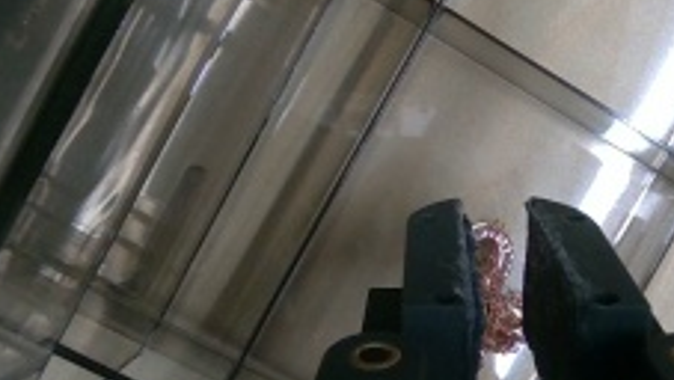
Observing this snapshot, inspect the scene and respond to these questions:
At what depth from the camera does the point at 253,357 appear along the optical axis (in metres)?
0.13

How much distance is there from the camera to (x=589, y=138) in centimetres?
12.3

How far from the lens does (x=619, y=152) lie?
0.12 metres

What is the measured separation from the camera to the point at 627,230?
0.12m

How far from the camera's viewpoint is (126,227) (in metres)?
0.13

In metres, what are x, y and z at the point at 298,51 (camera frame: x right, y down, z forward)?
(-0.007, -0.026, 0.127)

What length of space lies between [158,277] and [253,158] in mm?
29

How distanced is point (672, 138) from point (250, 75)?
8.4 centimetres

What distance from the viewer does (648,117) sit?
122 millimetres

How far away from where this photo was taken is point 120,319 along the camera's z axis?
0.427 feet

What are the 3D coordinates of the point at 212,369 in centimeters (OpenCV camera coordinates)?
(-2.4, 3.5, 12.9)

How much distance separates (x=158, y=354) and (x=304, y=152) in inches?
1.89

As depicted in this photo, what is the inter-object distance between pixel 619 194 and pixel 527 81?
0.03 metres

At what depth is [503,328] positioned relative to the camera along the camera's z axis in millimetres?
114
